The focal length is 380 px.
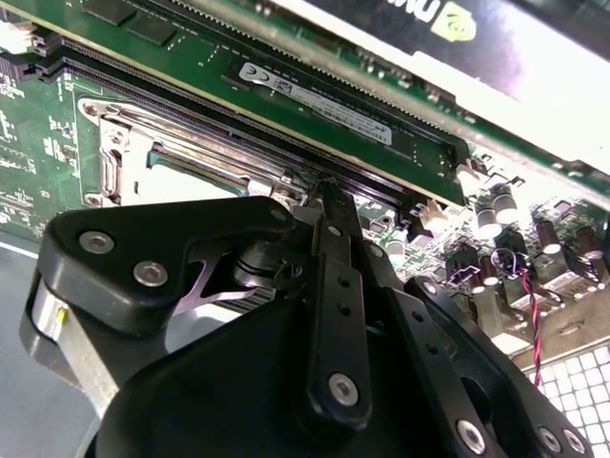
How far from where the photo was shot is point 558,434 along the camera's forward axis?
0.249 feet

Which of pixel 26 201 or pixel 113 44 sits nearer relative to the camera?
pixel 113 44

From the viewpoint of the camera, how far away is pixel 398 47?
0.146 ft

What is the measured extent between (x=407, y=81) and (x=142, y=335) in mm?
60

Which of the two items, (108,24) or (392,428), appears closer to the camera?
(392,428)

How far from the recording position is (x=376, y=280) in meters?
0.10

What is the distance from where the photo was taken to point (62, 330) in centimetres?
6.9

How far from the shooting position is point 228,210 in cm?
9.8

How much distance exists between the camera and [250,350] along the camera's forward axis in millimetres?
67

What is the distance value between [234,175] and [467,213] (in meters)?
0.10

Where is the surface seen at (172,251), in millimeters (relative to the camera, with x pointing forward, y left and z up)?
(76, 26, -5)

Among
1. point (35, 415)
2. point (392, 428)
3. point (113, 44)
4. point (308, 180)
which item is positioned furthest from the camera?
point (35, 415)

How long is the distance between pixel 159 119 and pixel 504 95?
0.13m

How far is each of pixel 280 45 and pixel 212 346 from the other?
0.157 feet

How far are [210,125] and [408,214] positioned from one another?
8.1 centimetres

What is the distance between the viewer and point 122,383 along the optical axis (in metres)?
0.06

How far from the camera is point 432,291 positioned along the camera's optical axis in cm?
11.6

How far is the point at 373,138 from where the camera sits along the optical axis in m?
0.11

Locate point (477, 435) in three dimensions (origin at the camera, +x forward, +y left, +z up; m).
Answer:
(0.063, -0.029, -0.035)

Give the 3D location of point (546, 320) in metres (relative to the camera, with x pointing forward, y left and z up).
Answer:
(0.169, -0.110, -0.042)

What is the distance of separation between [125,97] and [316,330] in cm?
11.9

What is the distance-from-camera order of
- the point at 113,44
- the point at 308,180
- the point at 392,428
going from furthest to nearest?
the point at 308,180 > the point at 113,44 > the point at 392,428

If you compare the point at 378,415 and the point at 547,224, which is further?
the point at 547,224
